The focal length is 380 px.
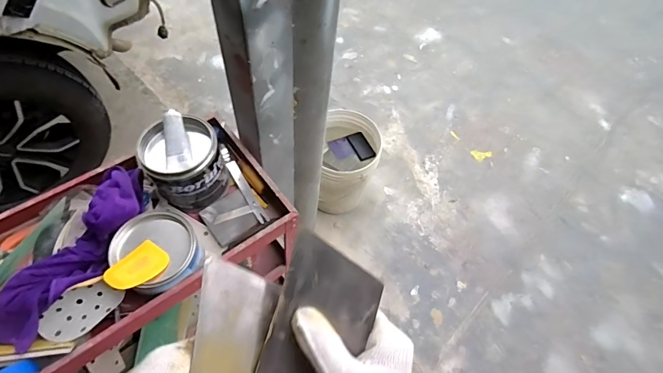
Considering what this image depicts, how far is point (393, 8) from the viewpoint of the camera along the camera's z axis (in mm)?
2428

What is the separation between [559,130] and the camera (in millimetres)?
1914

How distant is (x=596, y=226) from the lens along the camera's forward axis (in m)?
1.667

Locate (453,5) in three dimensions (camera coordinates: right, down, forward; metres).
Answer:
(0.759, -1.128, 2.362)

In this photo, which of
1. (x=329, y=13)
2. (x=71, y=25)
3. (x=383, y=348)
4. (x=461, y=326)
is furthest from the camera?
(x=461, y=326)

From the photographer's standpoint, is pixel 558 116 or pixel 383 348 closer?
pixel 383 348

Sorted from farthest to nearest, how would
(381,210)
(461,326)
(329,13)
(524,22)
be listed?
(524,22), (381,210), (461,326), (329,13)

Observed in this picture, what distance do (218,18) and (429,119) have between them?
4.900ft

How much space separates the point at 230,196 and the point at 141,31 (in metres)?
1.829

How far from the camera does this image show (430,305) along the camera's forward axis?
1472 millimetres

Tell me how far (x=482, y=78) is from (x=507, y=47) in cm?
21.9

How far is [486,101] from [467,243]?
96.6cm

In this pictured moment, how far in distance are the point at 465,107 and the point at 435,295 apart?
3.419 ft

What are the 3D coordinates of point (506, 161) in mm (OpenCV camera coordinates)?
(822, -119, 1782)

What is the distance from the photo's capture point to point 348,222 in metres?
1.635

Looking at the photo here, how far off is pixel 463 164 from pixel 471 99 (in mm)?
568

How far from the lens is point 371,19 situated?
241.9cm

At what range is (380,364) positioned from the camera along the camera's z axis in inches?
10.44

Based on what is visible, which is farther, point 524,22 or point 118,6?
point 524,22

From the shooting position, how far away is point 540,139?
1.914 metres

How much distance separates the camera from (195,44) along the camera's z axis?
7.081 feet

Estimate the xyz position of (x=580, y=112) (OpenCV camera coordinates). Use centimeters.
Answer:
(125.7, -37.2, 191.2)
